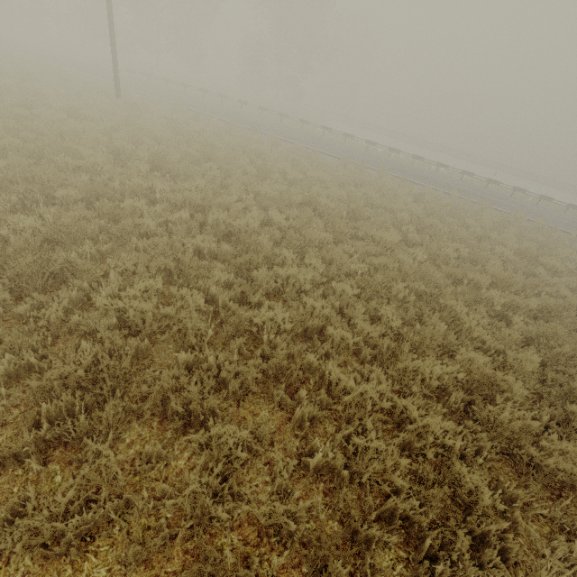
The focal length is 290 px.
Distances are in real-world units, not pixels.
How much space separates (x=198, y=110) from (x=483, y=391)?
2332cm

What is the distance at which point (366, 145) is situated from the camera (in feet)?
86.3

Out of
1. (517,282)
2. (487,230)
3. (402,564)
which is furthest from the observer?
(487,230)

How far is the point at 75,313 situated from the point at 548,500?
6787 mm

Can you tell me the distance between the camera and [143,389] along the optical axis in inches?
119

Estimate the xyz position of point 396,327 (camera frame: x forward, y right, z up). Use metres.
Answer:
(5.41, 2.02, -0.74)

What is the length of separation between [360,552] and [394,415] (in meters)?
1.67

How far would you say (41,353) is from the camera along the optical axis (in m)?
3.45

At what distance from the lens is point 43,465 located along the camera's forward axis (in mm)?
2752

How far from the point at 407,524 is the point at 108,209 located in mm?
7324

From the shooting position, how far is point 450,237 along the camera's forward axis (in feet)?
33.8

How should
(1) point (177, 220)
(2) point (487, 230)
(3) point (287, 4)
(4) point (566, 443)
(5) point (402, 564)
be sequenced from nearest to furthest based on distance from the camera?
(5) point (402, 564), (4) point (566, 443), (1) point (177, 220), (2) point (487, 230), (3) point (287, 4)

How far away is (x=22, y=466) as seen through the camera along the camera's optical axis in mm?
2709

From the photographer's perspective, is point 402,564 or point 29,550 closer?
point 29,550

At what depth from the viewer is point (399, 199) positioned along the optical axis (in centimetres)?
1224

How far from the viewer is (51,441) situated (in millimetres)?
2924

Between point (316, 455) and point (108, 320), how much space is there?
10.4 ft

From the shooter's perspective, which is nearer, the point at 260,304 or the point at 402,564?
the point at 402,564

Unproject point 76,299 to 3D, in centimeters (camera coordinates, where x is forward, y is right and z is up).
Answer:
(425, -312, -17)

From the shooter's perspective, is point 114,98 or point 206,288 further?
point 114,98

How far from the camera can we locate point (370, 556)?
256 cm

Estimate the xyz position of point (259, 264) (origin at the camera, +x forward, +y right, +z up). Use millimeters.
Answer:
(5785, -588, 479)

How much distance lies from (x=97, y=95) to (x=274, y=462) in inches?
761
